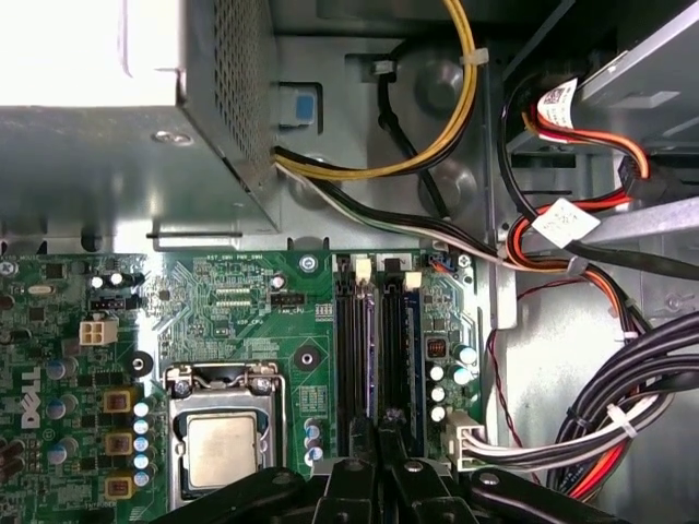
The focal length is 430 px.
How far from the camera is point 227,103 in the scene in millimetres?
89

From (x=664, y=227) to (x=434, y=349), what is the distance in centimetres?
10.7

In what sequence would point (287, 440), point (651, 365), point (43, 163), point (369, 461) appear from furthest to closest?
point (287, 440) > point (651, 365) > point (369, 461) > point (43, 163)

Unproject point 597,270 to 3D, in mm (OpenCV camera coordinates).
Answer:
(104, 1, 180)

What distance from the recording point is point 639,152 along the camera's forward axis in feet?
0.432

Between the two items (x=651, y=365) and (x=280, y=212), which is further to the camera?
(x=280, y=212)

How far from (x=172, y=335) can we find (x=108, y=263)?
0.043 metres

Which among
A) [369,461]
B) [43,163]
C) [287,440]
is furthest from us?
[287,440]

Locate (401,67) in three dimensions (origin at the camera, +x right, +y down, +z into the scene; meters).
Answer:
(0.027, -0.101, 0.215)

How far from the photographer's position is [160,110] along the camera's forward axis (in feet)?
0.196

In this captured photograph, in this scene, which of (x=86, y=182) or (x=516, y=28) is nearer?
(x=86, y=182)

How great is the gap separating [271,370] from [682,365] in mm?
156

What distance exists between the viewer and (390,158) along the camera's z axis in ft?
0.700

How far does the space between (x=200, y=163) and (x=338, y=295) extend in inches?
4.59

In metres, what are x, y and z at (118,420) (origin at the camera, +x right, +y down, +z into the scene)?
(-0.101, 0.067, 0.188)

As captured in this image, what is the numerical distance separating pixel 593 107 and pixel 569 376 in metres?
0.134

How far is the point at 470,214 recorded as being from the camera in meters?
0.214

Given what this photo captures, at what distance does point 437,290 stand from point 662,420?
0.146 metres

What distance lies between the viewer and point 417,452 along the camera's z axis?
0.185 metres

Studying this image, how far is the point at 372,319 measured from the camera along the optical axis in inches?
7.53

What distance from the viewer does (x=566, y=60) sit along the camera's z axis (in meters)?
0.147

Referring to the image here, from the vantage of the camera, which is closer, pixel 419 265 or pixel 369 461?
pixel 369 461

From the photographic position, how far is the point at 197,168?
0.091m
